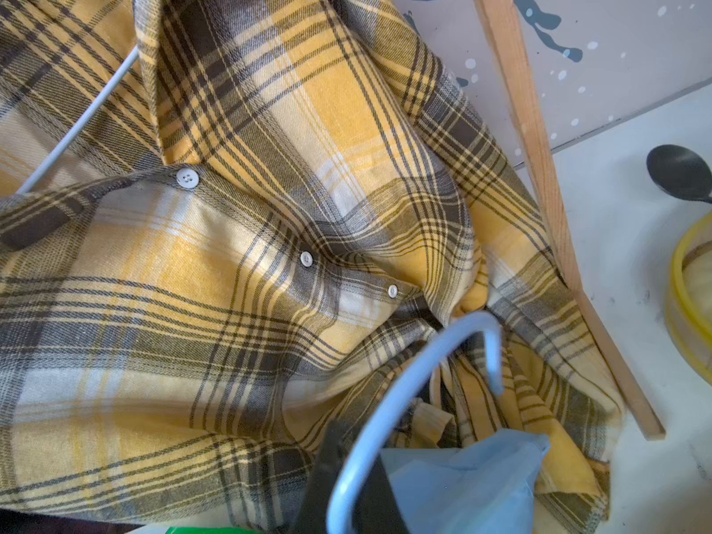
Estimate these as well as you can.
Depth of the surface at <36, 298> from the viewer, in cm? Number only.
15.5

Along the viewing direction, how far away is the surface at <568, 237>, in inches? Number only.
10.2

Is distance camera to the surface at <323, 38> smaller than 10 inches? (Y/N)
Y

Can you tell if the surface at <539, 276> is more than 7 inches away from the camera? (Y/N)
Y

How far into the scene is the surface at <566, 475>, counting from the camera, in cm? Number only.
24.1

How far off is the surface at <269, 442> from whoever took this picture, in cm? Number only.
23.0

